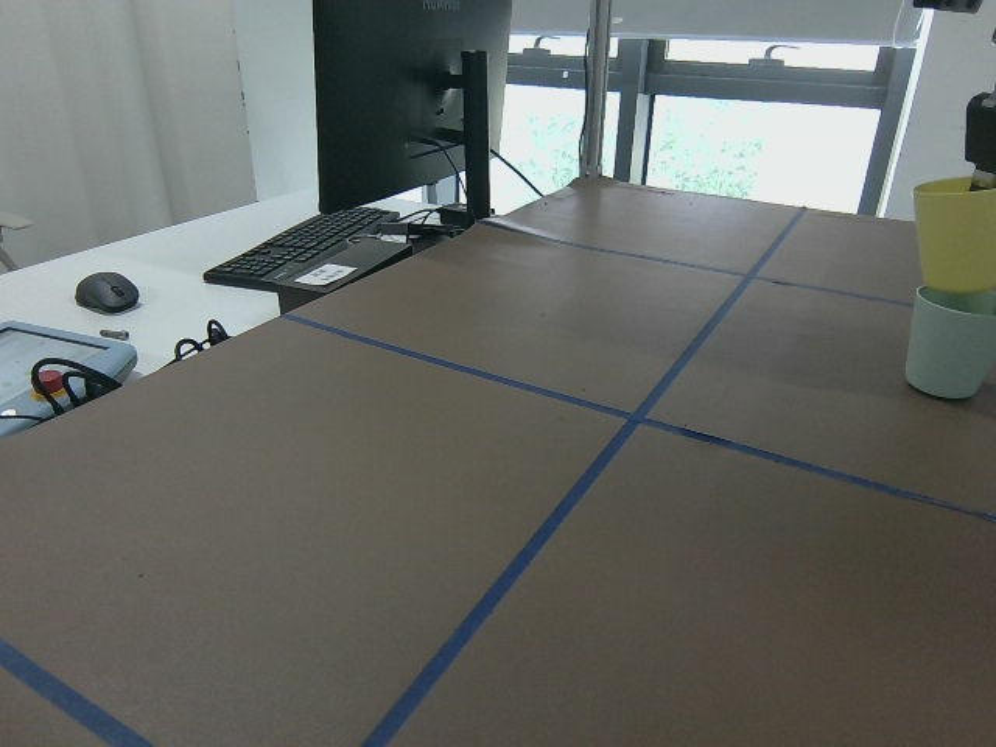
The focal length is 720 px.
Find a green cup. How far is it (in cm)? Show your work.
Pixel: (953, 330)
Endpoints: (948, 398), (955, 294)
Size in the image = √((955 − 948)² + (398 − 294)²) = 104 px
True size ≈ 9.0 cm
Depth = focal length × true size ÷ size in the image = 720 × 9.0 ÷ 104 = 62.3 cm
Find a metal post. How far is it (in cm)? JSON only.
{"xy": [593, 61], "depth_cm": 123.9}
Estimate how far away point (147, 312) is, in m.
0.872
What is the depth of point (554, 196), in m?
1.224
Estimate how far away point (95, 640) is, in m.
0.384
